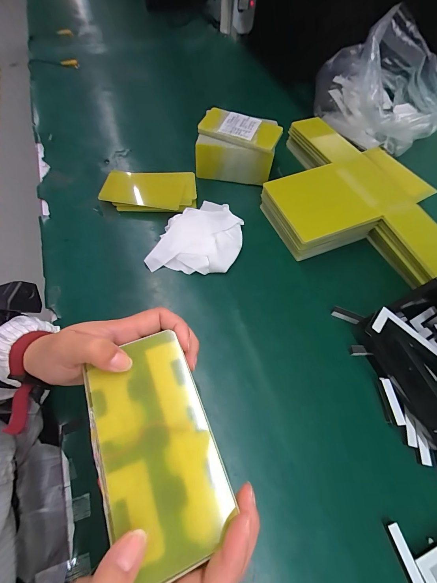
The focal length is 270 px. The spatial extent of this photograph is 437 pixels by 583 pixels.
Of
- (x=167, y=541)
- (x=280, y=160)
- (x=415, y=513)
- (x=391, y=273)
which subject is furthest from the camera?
(x=280, y=160)

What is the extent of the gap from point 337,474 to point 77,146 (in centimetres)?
68.4

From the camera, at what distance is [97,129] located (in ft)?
1.887

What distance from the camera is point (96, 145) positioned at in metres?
0.547

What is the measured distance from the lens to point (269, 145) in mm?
446

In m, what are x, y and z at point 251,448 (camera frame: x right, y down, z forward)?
(0.037, 0.176, 0.303)

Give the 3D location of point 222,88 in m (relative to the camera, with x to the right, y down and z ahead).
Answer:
(0.012, -0.639, 0.852)

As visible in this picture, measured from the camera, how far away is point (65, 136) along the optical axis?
55.1 cm

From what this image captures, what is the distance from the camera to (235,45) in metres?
0.752

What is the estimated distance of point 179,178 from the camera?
487 mm

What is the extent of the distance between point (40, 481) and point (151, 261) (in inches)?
12.53

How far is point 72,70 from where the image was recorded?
25.93 inches

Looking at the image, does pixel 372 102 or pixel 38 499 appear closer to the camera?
pixel 38 499

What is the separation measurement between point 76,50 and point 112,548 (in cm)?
100.6

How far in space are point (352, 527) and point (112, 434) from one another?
0.887 ft

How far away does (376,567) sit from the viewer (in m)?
0.259

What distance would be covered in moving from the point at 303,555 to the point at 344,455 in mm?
103

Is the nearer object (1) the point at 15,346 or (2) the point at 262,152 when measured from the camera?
(1) the point at 15,346

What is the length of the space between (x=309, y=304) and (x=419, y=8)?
39.57 inches

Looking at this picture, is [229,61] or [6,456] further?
[229,61]

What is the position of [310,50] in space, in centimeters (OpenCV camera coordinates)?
(31.2, -81.3, 91.3)

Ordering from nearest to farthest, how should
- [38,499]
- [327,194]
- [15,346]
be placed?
[15,346]
[38,499]
[327,194]

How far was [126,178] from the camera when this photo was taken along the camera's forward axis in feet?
1.561
